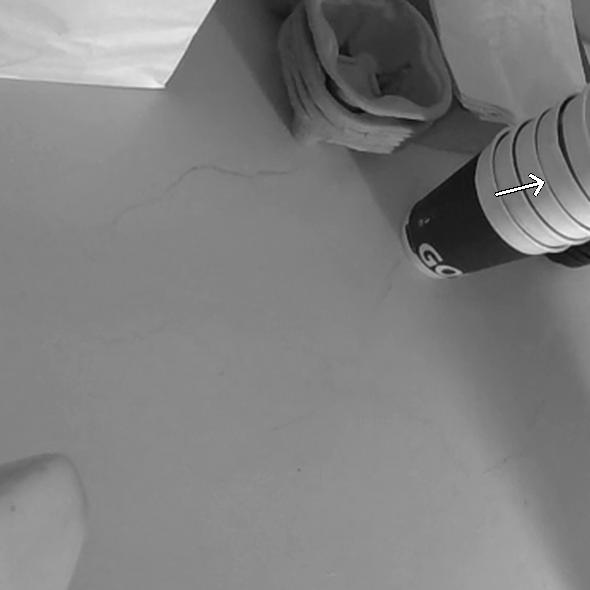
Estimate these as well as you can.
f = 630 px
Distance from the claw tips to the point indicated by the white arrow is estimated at 29.4cm.
